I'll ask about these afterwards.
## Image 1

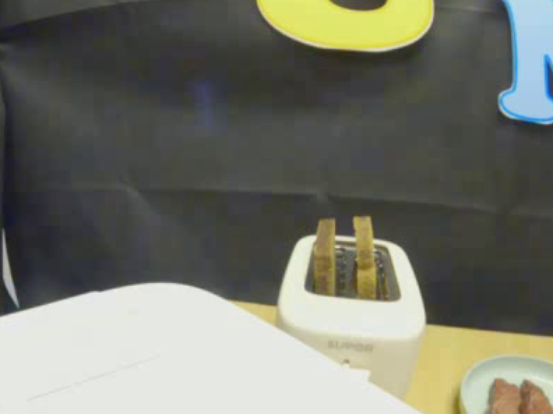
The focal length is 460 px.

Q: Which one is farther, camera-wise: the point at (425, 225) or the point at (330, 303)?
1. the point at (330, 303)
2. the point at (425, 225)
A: 2
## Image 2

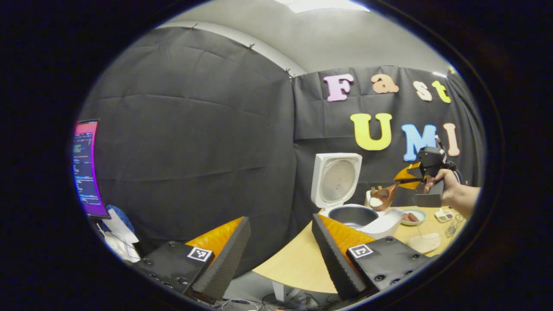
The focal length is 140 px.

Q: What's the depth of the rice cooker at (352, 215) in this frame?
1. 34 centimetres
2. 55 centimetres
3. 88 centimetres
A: 2
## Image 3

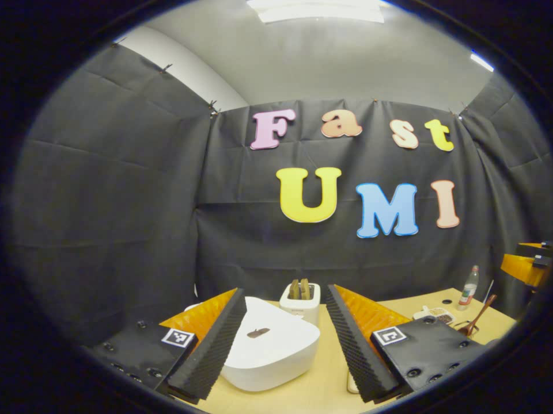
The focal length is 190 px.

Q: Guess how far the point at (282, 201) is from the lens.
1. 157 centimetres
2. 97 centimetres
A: 2
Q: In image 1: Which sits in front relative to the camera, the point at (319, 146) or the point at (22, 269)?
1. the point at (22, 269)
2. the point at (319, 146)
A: 2
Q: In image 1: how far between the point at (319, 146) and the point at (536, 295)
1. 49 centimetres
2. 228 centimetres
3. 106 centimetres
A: 1
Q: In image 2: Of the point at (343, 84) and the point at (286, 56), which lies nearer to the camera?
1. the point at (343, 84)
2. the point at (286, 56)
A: 1
